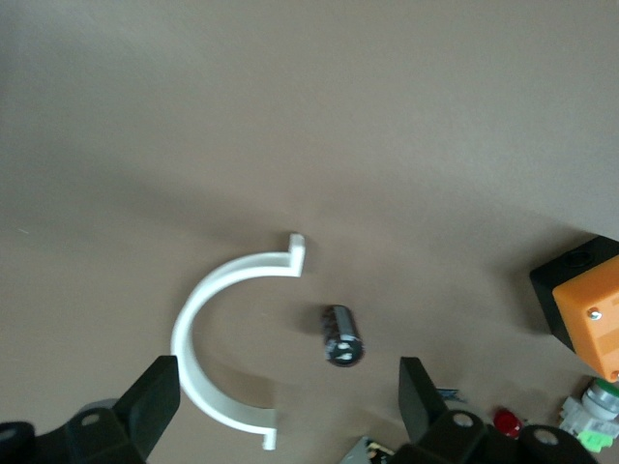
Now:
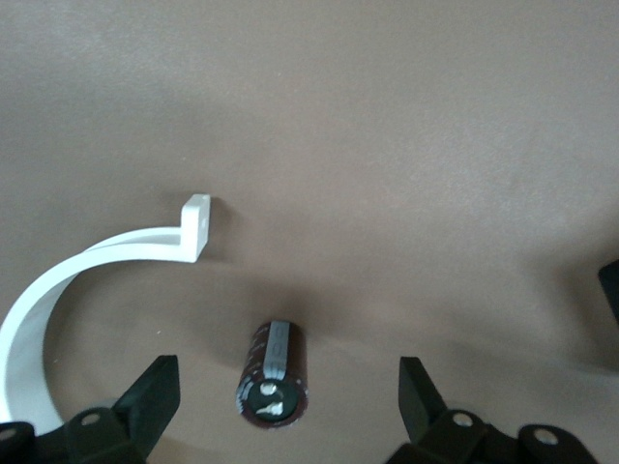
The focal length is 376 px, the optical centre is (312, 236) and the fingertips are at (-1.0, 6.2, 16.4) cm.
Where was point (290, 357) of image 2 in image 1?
[352, 328]
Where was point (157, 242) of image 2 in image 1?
[273, 265]
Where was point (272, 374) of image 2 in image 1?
[345, 338]
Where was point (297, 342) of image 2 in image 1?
[352, 319]
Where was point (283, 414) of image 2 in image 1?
[352, 359]
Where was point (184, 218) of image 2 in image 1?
[292, 251]
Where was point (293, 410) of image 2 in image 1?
[357, 356]
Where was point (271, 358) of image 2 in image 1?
[343, 329]
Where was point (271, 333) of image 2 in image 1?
[337, 314]
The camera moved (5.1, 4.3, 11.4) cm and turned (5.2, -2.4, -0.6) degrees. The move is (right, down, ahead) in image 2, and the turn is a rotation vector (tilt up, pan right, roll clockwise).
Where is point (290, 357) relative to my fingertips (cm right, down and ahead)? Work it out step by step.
In image 1: (352, 328)
Lens distortion: small
Without the rotation = (352, 328) rotated by (-5.2, 2.4, 0.6) degrees = (368, 366)
Parallax in x = 368 - 290 = 78 px
Pixels from centre = 368 - 312 = 56 px
Depth = (focal length × move right - pixels from centre × move ahead) / parallax = (376 × 5.1 - 56 × 11.4) / 78 = (1917.6 - 638.4) / 78 = 1279.2 / 78 = 16.4 cm
Right of the camera = (x - centre x) × depth / focal length = (290 - 312) × 16.4 / 376 = -1.0 cm
Down from the camera = (y - centre y) × depth / focal length = (357 - 236) × 16.4 / 376 = 5.3 cm
From the fingertips = (right, down, depth) - fingertips = (-1.0, 5.3, 16.4) - (-1.0, 6.2, 16.4) = (0.0, -0.9, 0.0) cm
If I closed now, would that point be between the fingertips? yes
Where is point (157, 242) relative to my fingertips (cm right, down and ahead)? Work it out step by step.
In image 1: (273, 265)
Lens distortion: small
Without the rotation = (273, 265) rotated by (-5.2, 2.4, 0.6) degrees = (288, 299)
Parallax in x = 288 - 157 = 131 px
Pixels from centre = 288 - 312 = -24 px
Depth = (focal length × move right - pixels from centre × move ahead) / parallax = (376 × 5.1 - (-24) × 11.4) / 131 = (1917.6 - (-273.6)) / 131 = 2191.2 / 131 = 16.7 cm
Right of the camera = (x - centre x) × depth / focal length = (157 - 312) × 16.7 / 376 = -6.9 cm
Down from the camera = (y - centre y) × depth / focal length = (242 - 236) × 16.7 / 376 = 0.3 cm
From the fingertips = (right, down, depth) - fingertips = (-6.9, 0.3, 16.7) - (-1.0, 6.2, 16.4) = (-5.9, -5.9, 0.3) cm
If I closed now, would that point be between the fingertips? no
